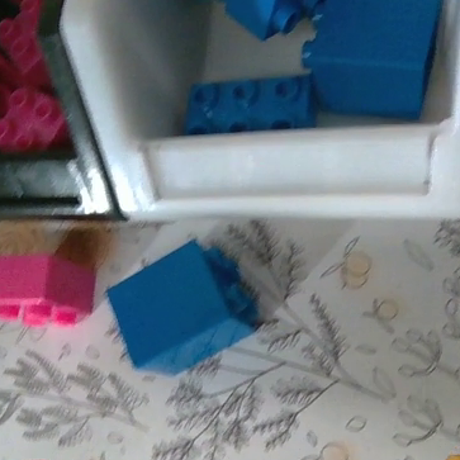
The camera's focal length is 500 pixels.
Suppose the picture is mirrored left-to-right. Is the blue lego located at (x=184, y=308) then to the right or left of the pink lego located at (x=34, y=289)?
left
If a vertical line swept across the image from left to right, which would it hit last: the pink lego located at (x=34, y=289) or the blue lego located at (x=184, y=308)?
the blue lego
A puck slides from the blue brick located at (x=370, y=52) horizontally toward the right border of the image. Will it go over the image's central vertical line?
no
